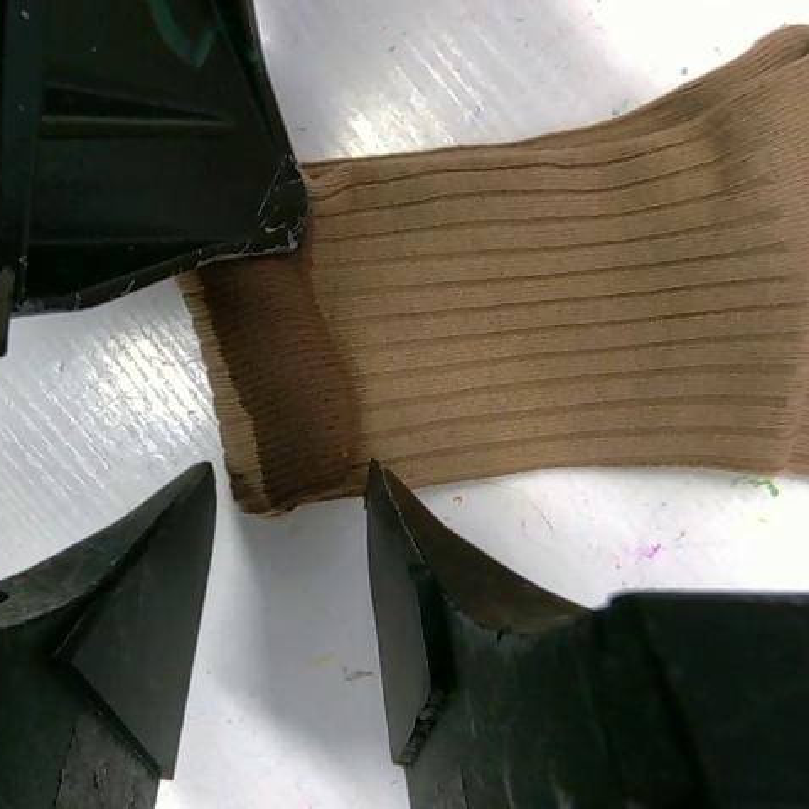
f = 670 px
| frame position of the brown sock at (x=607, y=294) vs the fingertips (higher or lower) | higher |
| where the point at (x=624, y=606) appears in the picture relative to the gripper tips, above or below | below |
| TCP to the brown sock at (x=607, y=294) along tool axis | 0.033 metres |
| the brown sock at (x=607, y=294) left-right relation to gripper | right |
